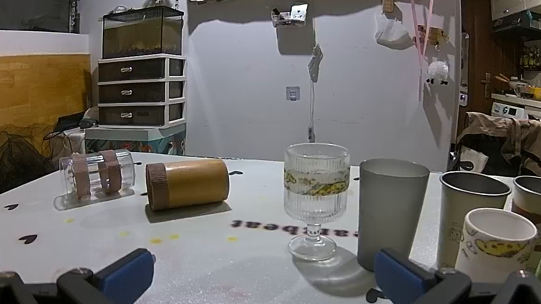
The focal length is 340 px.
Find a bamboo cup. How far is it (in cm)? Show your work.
Position in the image: (188, 184)
Edges: (147, 188), (228, 178)
Size in pixels = √((228 - 147)² + (188 - 178)²) = 82 px
Real size ≈ 12.5 cm
Distance from the camera = focal length × real size / size in pixels = 340 × 12.5 / 82 = 51.8 cm
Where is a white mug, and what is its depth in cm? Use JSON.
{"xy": [498, 242], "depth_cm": 19.7}
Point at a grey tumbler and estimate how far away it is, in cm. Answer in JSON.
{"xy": [390, 218], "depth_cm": 32.5}
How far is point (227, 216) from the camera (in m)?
0.495
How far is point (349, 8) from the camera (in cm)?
120.7
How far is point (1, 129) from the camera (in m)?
1.020
